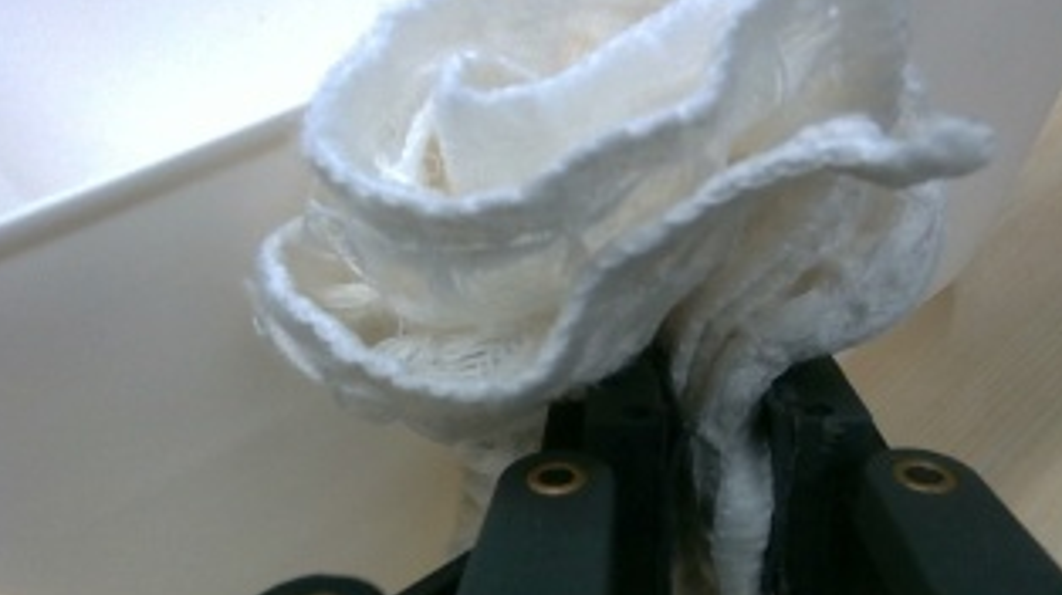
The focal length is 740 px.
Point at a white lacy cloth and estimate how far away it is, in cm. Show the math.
Pixel: (634, 153)
Endpoints: (322, 184), (890, 323)
Size in pixels = sqrt((890 - 322)^2 + (323 - 184)^2) = 585 px
Physical size: about 6.8 cm
Depth = focal length * physical size / size in pixels = 740 * 6.8 / 585 = 8.6 cm
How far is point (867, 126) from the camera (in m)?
0.08
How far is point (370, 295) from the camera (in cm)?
8.8
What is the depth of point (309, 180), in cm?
8.2
